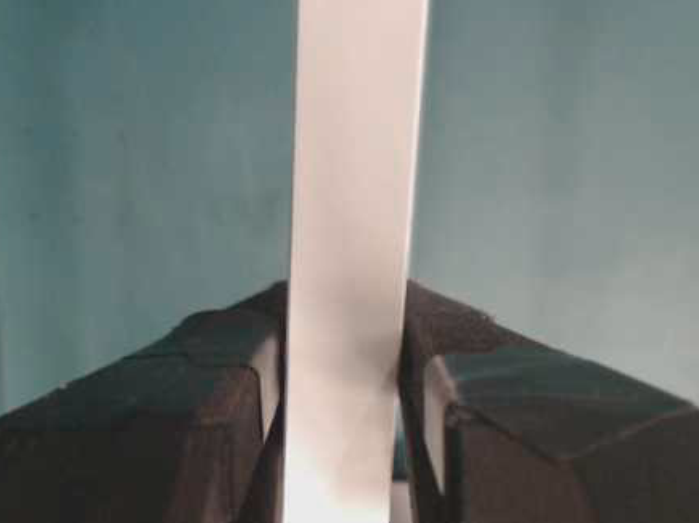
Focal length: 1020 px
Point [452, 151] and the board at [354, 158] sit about 10.0 inches from each other.
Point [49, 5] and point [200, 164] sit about 3.0 inches from each other.
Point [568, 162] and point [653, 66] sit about 1.8 inches from each other.
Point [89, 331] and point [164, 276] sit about 1.5 inches from each other.
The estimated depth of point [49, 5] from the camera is 13.9 inches.
